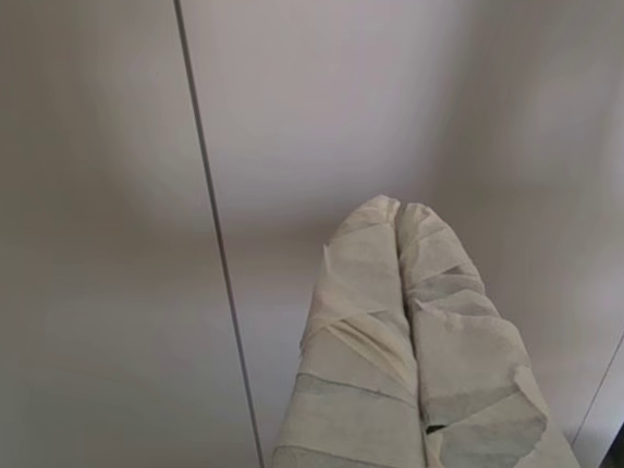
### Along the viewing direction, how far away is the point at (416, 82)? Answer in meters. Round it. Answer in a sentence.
Along the camera's viewing axis, the point at (416, 82) is 0.56 m out.

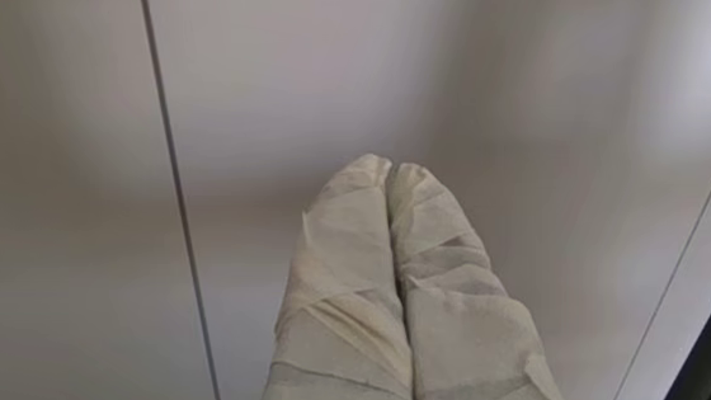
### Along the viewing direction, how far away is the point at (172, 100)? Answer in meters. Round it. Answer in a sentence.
Along the camera's viewing axis, the point at (172, 100) is 0.58 m out.

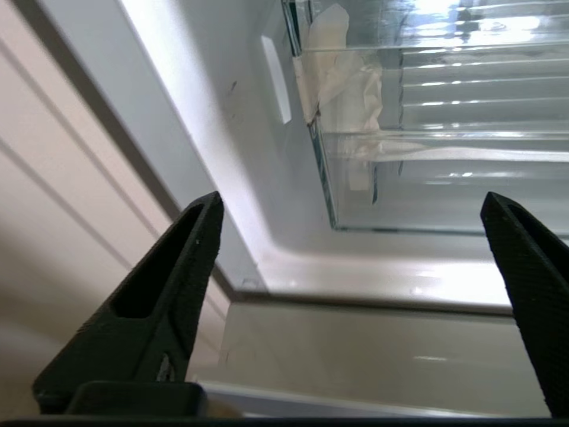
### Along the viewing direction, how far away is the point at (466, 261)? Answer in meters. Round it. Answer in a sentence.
Along the camera's viewing axis, the point at (466, 261) is 0.22 m out.

